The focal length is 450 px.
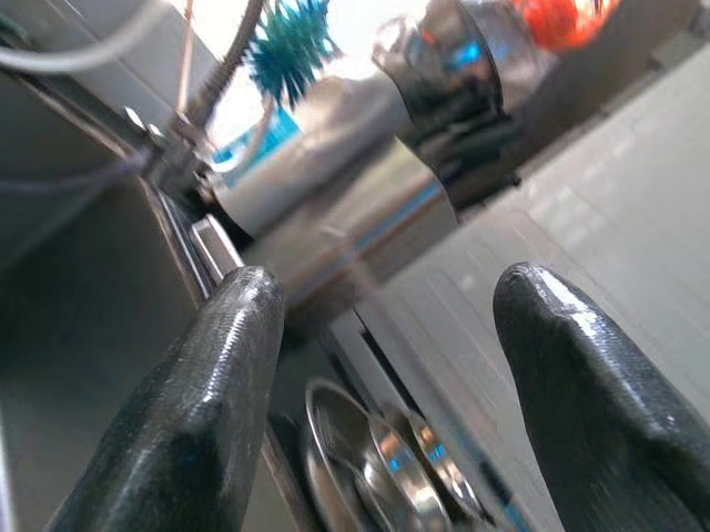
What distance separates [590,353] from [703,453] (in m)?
0.02

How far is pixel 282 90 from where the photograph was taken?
329mm

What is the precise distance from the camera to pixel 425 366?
2.219 ft

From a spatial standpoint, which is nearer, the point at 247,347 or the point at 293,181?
the point at 247,347

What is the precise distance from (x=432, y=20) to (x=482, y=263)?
378 millimetres

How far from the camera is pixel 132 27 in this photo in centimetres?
40.3

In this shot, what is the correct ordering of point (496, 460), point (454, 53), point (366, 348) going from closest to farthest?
point (454, 53) → point (496, 460) → point (366, 348)

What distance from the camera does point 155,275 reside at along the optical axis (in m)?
0.38

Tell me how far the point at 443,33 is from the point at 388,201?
18.3 cm

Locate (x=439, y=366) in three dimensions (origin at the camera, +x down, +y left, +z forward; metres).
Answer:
(0.159, -0.122, 0.672)

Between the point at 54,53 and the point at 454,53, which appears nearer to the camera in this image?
the point at 54,53

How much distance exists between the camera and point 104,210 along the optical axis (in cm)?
42.4

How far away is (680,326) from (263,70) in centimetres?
64.6

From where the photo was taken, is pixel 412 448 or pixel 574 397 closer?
pixel 574 397

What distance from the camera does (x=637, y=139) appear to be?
71.6cm

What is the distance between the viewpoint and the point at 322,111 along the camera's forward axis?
46.7cm

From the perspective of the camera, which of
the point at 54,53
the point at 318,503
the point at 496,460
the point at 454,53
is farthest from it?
the point at 496,460

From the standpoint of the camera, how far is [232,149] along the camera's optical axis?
1.649ft

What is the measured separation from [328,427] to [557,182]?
0.57 meters

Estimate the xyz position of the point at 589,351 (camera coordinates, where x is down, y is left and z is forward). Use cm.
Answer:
(1.3, -3.5, 6.6)

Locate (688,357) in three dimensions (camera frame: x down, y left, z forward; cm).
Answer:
(13.1, -45.3, 60.3)

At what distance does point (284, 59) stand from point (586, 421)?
32.1 cm

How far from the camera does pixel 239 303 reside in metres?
0.08
